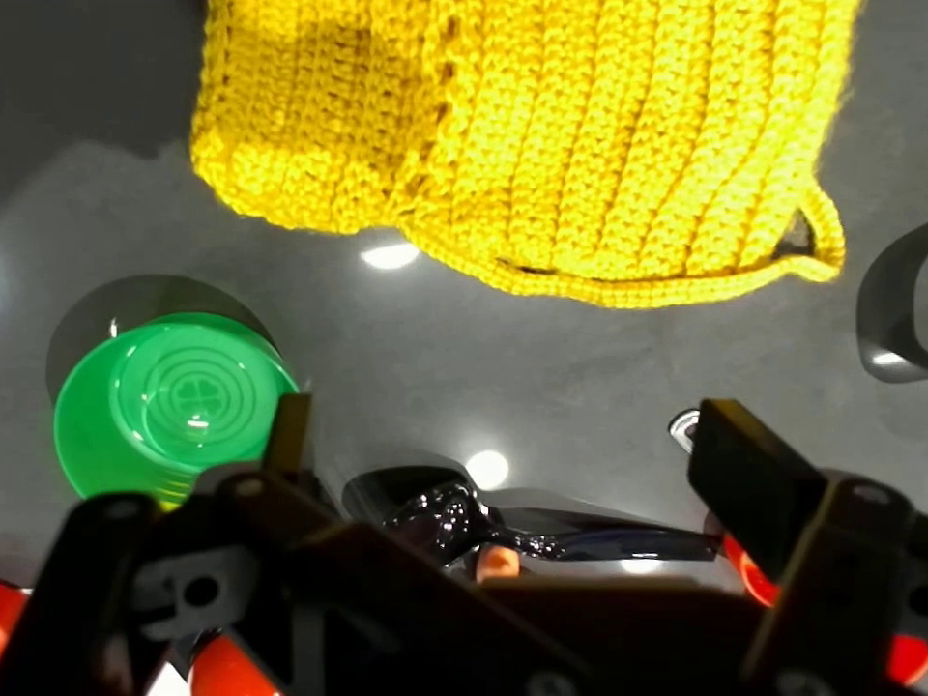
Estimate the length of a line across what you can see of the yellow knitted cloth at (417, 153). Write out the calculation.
True span ≈ 28.3 cm
Edges: (192, 153), (817, 153)
Span in the image = 817 − 192 = 625 px
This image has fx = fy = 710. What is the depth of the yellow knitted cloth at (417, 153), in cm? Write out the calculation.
Depth = focal length × true span ÷ span in the image = 710 × 28.3 ÷ 625 = 32.1 cm
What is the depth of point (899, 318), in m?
0.39
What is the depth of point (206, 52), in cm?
29.6
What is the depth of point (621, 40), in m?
0.30
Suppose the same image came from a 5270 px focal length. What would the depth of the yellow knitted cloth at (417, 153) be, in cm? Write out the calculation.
Depth = focal length × true span ÷ span in the image = 5270 × 28.3 ÷ 625 = 238.6 cm
